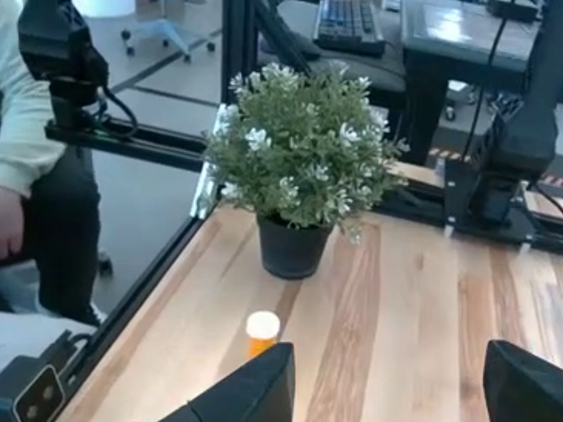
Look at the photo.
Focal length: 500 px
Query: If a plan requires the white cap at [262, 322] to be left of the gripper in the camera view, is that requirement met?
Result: Yes
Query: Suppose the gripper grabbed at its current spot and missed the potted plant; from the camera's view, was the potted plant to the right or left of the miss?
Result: Left
